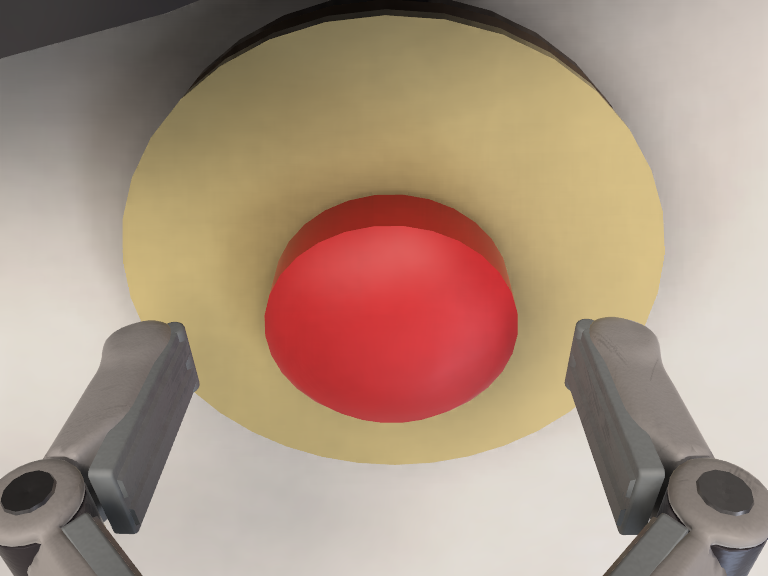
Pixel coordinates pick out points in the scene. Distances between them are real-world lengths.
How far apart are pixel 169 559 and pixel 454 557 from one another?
0.123 metres

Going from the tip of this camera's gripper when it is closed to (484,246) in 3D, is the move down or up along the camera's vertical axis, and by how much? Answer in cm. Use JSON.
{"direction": "up", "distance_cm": 2.1}

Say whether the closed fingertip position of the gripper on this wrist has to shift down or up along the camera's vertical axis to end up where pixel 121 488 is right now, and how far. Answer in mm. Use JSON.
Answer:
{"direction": "down", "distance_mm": 17}

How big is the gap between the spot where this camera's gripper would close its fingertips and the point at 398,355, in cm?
2.6

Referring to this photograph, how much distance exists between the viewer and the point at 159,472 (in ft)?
0.340

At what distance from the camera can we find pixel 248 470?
9.41 inches

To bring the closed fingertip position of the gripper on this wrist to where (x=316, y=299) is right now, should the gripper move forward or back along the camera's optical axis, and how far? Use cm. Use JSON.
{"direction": "forward", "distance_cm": 1.8}

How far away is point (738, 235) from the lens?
176mm

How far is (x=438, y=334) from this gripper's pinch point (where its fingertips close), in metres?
0.025

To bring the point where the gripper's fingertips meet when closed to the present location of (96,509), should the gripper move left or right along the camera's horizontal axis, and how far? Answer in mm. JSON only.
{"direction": "left", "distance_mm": 41}

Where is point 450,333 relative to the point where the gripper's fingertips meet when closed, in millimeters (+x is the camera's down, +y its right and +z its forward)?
(-1, 16, 22)

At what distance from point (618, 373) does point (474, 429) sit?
98mm

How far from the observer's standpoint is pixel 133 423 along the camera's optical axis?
96 mm

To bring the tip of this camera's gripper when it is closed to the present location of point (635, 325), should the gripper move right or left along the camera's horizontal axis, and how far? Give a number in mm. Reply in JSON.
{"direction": "right", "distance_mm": 45}

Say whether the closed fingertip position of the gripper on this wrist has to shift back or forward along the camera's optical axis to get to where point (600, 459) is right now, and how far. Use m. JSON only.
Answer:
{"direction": "back", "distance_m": 0.019}

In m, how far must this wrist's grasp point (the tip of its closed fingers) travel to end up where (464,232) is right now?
0.037

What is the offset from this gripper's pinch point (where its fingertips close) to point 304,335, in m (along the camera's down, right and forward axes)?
(-0.001, -0.017, 0.024)

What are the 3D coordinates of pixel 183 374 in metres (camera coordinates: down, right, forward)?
(0.016, -0.036, 0.116)

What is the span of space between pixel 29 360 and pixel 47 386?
0.47 inches

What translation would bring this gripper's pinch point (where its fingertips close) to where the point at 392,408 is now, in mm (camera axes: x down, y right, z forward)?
(18, 3, 37)
